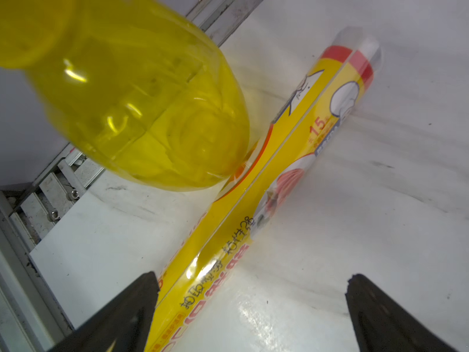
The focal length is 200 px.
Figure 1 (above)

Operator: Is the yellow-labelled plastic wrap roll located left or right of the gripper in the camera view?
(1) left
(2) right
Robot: 2
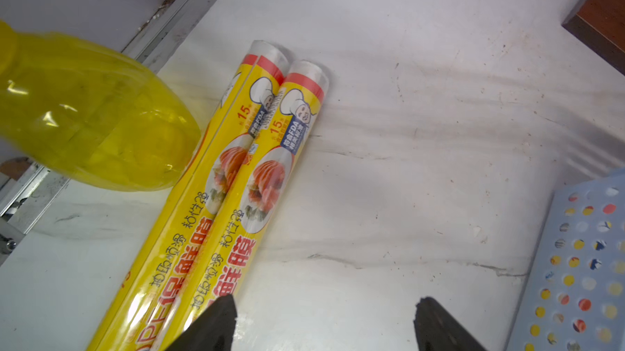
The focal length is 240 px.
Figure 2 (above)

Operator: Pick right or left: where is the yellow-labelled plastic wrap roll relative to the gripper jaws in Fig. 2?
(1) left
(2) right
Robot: 1
